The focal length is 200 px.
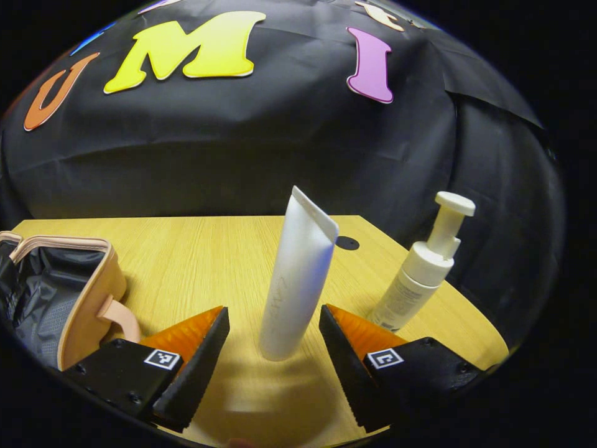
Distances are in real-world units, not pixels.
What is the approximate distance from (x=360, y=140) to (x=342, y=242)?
10.79 inches

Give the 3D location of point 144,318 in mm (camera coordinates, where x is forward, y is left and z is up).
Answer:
(143, 167, -120)

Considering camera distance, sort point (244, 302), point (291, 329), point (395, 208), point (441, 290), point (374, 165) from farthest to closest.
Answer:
point (395, 208) → point (374, 165) → point (441, 290) → point (244, 302) → point (291, 329)

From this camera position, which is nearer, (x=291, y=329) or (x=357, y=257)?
(x=291, y=329)

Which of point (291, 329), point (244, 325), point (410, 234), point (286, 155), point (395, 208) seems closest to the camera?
point (291, 329)

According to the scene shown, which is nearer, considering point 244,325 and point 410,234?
point 244,325

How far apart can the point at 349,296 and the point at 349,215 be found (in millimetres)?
308

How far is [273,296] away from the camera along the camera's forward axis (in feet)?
0.380

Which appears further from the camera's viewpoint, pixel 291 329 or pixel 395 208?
pixel 395 208

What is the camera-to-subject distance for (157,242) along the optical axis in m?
0.277

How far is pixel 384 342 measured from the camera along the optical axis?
0.085 m

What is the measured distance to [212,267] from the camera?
0.835 ft

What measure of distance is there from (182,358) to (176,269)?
8.10 inches

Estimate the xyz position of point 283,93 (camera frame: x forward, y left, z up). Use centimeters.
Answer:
(30.9, 2.2, 29.2)

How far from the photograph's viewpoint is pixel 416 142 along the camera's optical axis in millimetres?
460

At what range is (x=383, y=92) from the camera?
364 millimetres

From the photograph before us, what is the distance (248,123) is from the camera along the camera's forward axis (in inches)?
12.58

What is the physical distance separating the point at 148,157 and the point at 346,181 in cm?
43.9

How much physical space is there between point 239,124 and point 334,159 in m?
0.219

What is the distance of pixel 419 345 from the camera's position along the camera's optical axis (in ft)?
0.225

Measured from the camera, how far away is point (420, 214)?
607 millimetres

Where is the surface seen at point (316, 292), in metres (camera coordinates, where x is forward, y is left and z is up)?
(0.107, -0.011, -0.045)

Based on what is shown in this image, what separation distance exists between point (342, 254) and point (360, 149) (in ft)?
0.936
